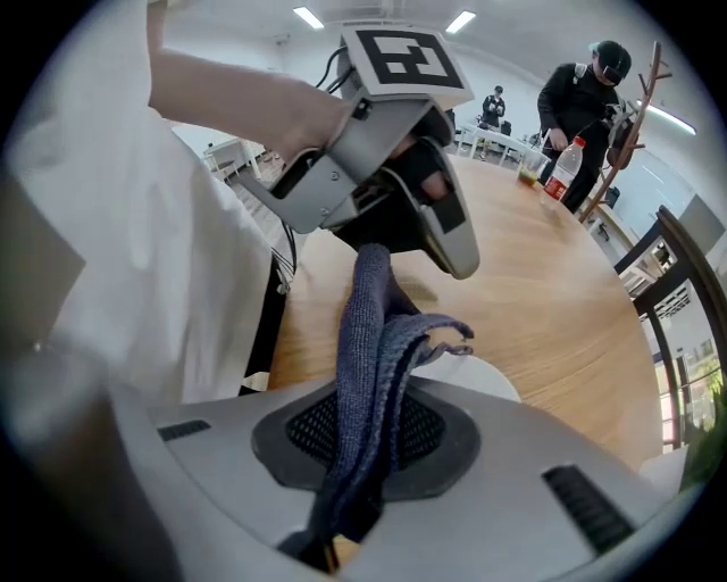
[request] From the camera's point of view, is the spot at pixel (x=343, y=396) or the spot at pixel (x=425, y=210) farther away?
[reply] spot at pixel (x=425, y=210)
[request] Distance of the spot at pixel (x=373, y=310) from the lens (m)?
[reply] 0.084
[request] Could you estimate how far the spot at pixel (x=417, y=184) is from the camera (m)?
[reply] 0.095
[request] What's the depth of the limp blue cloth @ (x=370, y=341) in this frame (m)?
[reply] 0.078
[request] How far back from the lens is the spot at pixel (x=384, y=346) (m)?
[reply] 0.083
